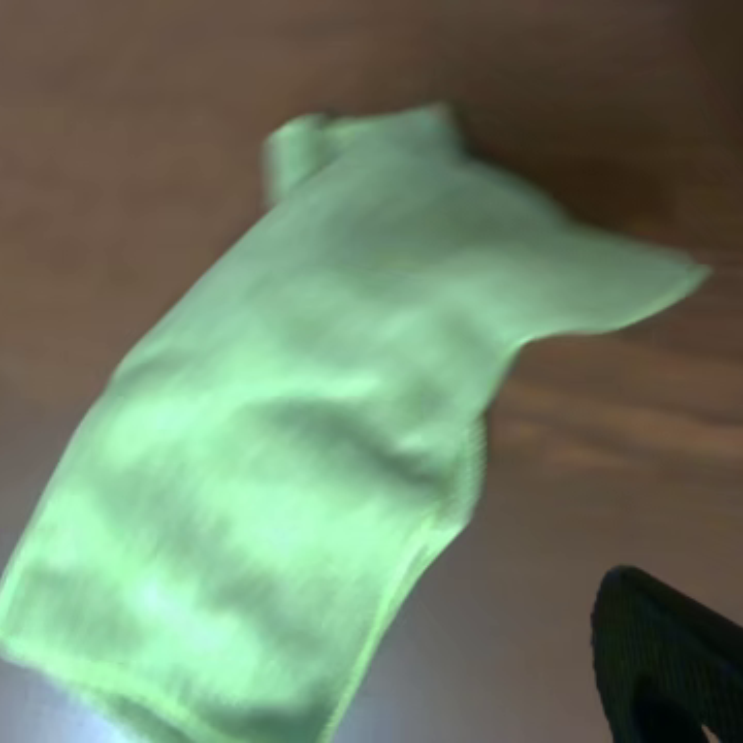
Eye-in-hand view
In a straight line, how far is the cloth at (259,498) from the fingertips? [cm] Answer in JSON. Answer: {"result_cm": 16.5}
